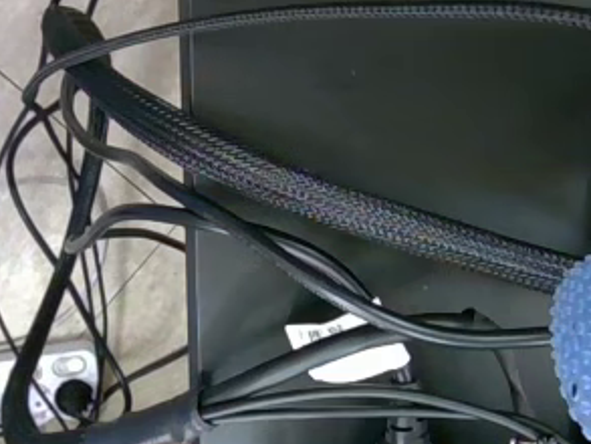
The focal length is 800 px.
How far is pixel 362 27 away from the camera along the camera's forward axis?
0.958 ft

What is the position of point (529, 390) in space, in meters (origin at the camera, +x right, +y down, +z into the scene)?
(0.093, 0.068, 0.334)

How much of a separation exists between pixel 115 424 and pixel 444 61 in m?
0.188

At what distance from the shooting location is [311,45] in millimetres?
289

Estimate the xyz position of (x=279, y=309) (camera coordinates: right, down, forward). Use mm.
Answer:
(-7, 34, 304)

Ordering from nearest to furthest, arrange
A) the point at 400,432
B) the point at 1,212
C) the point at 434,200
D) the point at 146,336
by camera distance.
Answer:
the point at 400,432 → the point at 434,200 → the point at 1,212 → the point at 146,336

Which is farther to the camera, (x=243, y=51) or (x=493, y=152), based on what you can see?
(x=493, y=152)

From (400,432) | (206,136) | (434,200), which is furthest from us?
(434,200)

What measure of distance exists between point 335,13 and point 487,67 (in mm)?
93

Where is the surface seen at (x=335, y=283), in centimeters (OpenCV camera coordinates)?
(1.2, 2.0, 26.0)

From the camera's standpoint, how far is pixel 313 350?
275mm

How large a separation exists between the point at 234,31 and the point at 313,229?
0.252 feet

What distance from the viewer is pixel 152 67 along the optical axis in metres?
0.752

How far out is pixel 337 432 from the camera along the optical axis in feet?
1.039

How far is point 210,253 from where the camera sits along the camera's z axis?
29.5cm

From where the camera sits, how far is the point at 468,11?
0.213 m

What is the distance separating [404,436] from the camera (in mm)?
291

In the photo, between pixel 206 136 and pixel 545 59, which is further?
pixel 545 59

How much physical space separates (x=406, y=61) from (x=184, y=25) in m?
0.085

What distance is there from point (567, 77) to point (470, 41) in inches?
1.58

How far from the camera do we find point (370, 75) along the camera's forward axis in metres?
0.296

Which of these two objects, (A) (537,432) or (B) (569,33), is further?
(B) (569,33)

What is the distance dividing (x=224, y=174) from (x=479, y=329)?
99 millimetres
